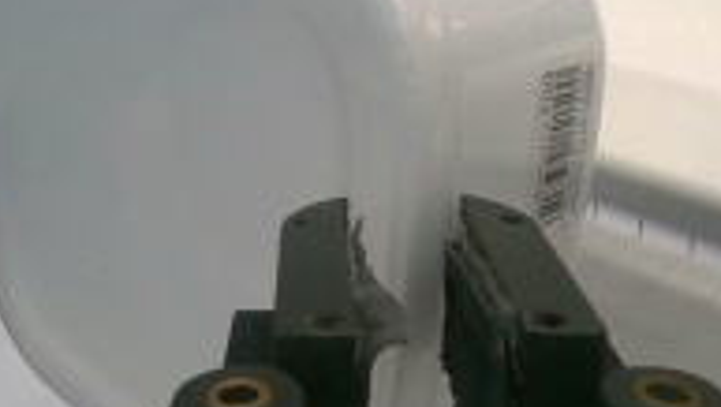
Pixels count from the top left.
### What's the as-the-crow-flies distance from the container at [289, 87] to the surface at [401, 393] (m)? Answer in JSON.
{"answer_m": 0.048}

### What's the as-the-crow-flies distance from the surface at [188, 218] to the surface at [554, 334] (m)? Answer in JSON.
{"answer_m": 0.101}

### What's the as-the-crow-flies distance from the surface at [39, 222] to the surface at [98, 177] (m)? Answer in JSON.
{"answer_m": 0.026}

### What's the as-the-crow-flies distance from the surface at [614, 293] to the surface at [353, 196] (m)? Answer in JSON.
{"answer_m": 0.300}

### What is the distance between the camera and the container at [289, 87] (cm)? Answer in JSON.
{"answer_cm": 12.1}

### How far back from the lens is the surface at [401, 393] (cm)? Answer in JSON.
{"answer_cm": 11.6}

